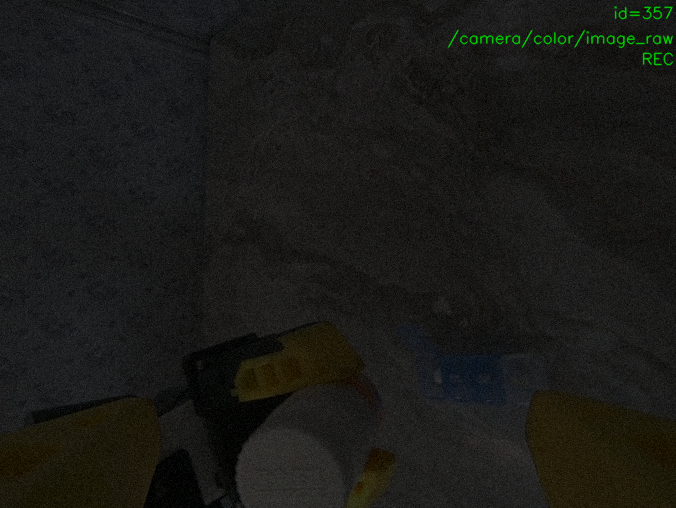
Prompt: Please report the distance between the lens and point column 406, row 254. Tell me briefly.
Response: 17.0 inches.

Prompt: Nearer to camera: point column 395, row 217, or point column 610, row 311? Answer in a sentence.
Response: Point column 610, row 311 is the nearer one.

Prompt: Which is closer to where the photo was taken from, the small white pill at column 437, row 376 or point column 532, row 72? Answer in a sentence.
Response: Point column 532, row 72 is in front.

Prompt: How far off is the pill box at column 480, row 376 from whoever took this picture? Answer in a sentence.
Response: I'd say 13.6 inches.

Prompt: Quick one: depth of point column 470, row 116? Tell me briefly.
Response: Roughly 14.9 inches.

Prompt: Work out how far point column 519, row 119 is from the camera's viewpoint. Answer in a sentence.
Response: I'd say 13.6 inches.

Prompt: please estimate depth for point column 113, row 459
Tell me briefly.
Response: Maybe 3.0 inches.

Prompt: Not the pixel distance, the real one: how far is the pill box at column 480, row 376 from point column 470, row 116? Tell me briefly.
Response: Roughly 9.0 inches in a straight line.

